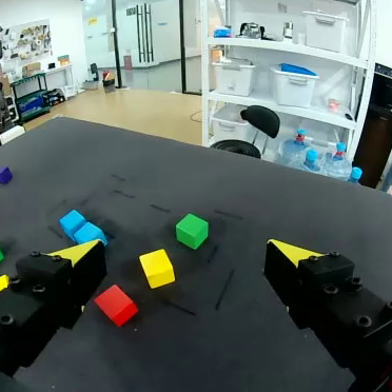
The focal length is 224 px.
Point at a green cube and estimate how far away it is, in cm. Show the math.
Location: (192, 231)
Edges: (177, 222), (206, 239)
Size in the image = √((206 - 177)² + (239 - 222)²) = 34 px
Actual size ≈ 4.4 cm
Distance from the camera = focal length · actual size / size in the image = 224 · 4.4 / 34 = 29.0 cm
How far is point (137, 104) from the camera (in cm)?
318.0
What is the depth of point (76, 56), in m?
3.744
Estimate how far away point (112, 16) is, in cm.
325.5
